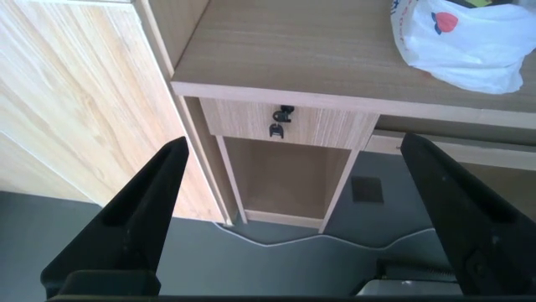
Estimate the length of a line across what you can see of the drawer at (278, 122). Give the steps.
Real size ≈ 27.5 cm
Opposite edges: (205, 115), (361, 131)
Size in the image = √((361 - 205)² + (131 - 115)²) = 157 px
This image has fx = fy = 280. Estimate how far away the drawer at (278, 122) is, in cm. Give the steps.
Depth = focal length × real size / size in the image = 280 × 27.5 / 157 = 49.0 cm
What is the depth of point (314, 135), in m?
0.499
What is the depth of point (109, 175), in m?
0.758
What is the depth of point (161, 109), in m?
0.481
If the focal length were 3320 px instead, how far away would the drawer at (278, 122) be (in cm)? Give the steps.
Depth = focal length × real size / size in the image = 3320 × 27.5 / 157 = 581.5 cm
